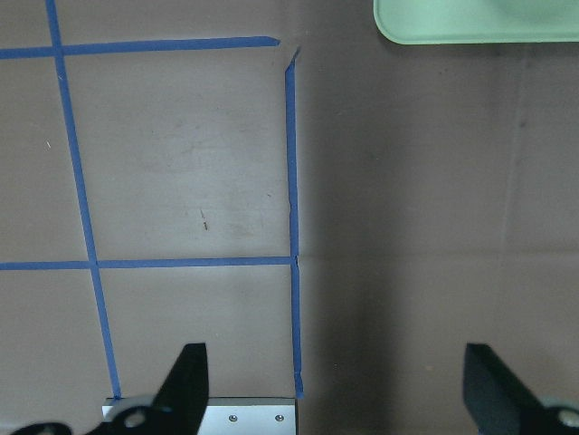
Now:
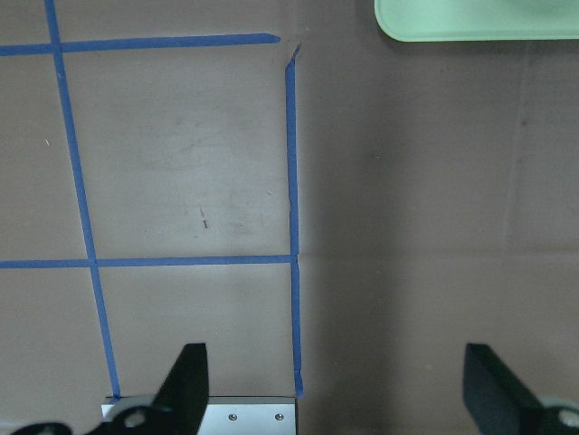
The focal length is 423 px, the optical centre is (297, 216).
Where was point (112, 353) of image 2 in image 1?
[113, 355]
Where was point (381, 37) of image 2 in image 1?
[380, 40]
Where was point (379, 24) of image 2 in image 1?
[378, 27]
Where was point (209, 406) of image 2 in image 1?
[209, 407]
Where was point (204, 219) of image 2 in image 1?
[204, 221]
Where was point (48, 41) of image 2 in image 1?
[49, 44]
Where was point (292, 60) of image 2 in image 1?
[292, 62]
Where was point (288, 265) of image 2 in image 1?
[288, 266]
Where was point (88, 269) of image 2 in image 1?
[89, 271]
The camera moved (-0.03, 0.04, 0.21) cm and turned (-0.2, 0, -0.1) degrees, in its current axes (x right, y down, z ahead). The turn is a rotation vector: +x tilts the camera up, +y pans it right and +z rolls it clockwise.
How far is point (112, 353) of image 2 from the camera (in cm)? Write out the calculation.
In image 1: (113, 355)
Lens distortion: small
With the camera's turn undone = (113, 355) rotated by (0.2, 0, 0.1) degrees = (113, 353)
Shift in x = 113 − 112 = 1 px, too small to triangulate
Depth ≈ 54.8 cm
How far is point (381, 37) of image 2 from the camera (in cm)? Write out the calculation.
In image 1: (380, 40)
Lens distortion: small
With the camera's turn undone = (380, 40) rotated by (0.2, 0, 0.1) degrees = (380, 38)
Shift in x = 380 − 381 = -1 px, too small to triangulate
Depth ≈ 42.7 cm
